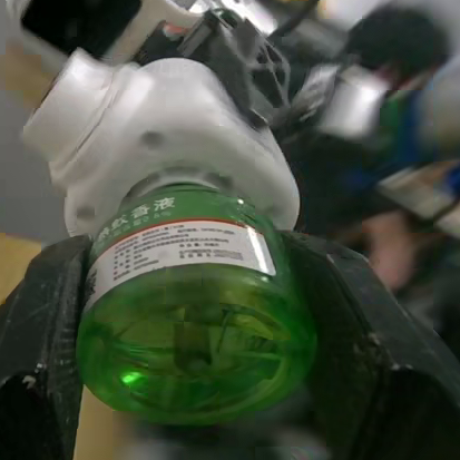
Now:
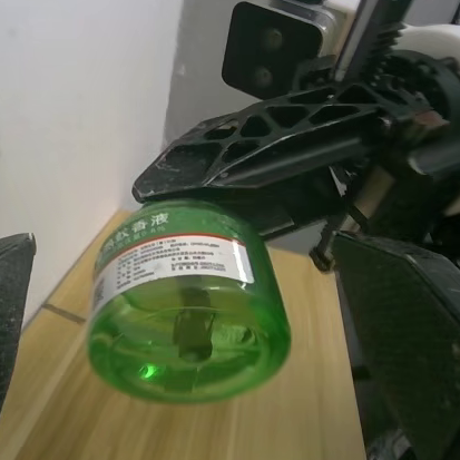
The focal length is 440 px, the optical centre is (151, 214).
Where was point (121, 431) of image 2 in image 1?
out of view
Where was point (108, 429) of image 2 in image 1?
out of view
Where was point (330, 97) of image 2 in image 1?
moved
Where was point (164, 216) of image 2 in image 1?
moved
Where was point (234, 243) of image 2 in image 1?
moved
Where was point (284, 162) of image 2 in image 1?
moved
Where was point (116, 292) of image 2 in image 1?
moved
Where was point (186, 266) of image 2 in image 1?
moved
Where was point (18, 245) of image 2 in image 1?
on the gripper
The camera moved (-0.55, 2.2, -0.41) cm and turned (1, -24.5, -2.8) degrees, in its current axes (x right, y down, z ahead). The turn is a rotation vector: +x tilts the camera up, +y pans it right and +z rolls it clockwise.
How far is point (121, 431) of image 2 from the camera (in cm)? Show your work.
Match in image 1: out of view, so can't triangulate
Estimated depth ≈ 32.3 cm
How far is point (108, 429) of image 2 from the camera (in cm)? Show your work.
Match in image 1: out of view, so can't triangulate
Estimated depth ≈ 32.2 cm
